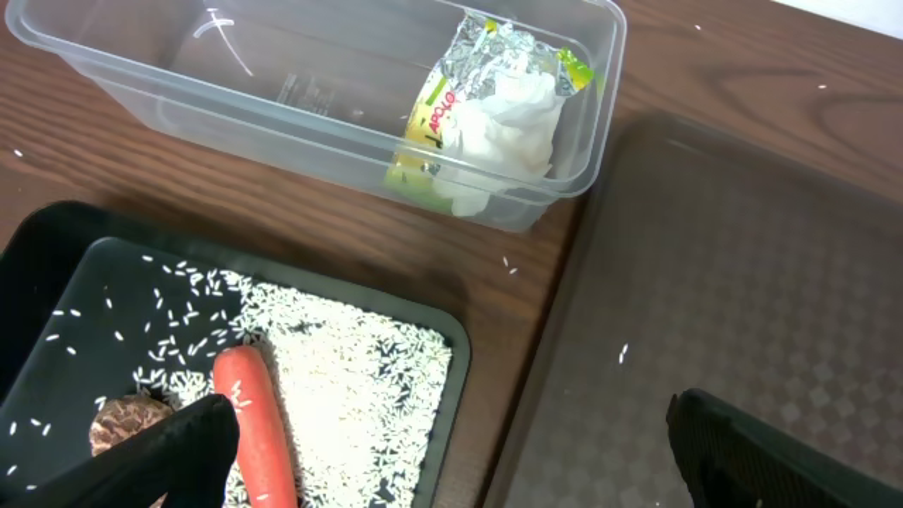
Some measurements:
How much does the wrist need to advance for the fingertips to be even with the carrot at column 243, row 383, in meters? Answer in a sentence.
For the fingertips to be even with the carrot at column 243, row 383, the arm must advance 0.127 m.

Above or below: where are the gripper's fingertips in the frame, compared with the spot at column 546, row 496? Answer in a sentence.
The gripper's fingertips appear above the spot at column 546, row 496 in the frame.

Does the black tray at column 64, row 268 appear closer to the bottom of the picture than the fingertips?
No.

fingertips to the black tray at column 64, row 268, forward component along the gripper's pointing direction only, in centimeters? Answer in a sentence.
The along-axis distance from the fingertips to the black tray at column 64, row 268 works out to 18.1 cm.

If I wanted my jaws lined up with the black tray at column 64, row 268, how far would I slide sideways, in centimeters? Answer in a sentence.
The TCP must translate sideways to align with the black tray at column 64, row 268, by 24.6 cm left.

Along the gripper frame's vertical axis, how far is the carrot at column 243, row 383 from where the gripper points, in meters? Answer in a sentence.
In the gripper's frame, the vertical correction needed to align with the carrot at column 243, row 383 is 0.105 m down.

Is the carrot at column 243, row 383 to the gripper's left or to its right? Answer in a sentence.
Compared with the jaws, the carrot at column 243, row 383 is off to the left.

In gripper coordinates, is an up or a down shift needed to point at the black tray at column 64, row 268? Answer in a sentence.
For pointing at the black tray at column 64, row 268, the required vertical shift in the end effector's frame is down.

